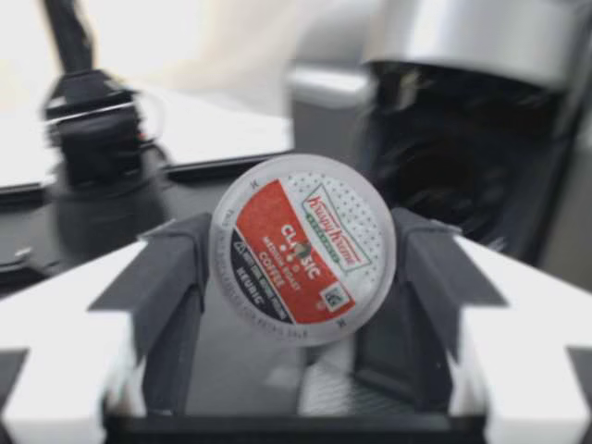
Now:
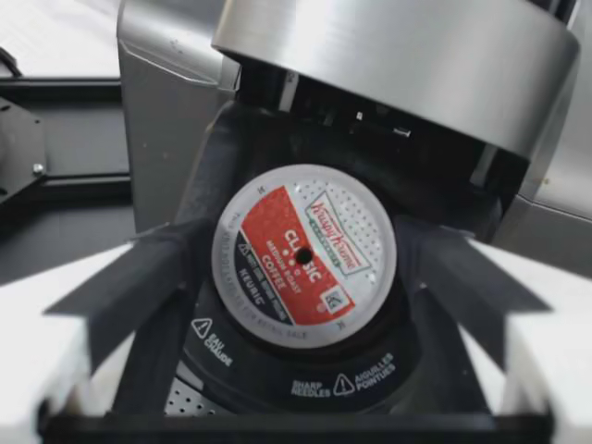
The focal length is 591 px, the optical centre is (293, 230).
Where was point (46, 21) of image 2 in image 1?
[184, 124]
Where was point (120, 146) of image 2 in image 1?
hidden
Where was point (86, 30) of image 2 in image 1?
[216, 126]
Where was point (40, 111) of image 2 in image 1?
[190, 188]
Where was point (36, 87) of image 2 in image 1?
[185, 171]
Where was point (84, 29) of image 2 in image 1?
[214, 125]
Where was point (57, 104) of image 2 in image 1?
[203, 182]
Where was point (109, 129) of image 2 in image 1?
hidden
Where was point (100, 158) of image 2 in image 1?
hidden
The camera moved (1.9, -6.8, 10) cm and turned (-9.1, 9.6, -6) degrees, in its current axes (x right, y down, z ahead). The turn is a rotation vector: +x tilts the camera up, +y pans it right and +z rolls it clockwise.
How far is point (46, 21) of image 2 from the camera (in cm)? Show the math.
Match in image 1: (184, 124)
Lens distortion: small
Without the rotation = (184, 124) rotated by (9.1, -9.6, 6) degrees = (88, -2)
Disparity in x = 88 - 46 = 42 px
Pixels from centre = 88 - 293 = -205 px
Depth = (focal length * move right - pixels from centre * move ahead) / disparity = (591 * 1.9 - (-205) * 10) / 42 = (1122.9 - (-2050)) / 42 = 3172.9 / 42 = 75.5 cm
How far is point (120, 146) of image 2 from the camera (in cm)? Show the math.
Match in image 1: hidden, so can't triangulate
Depth by eye: about 59.6 cm
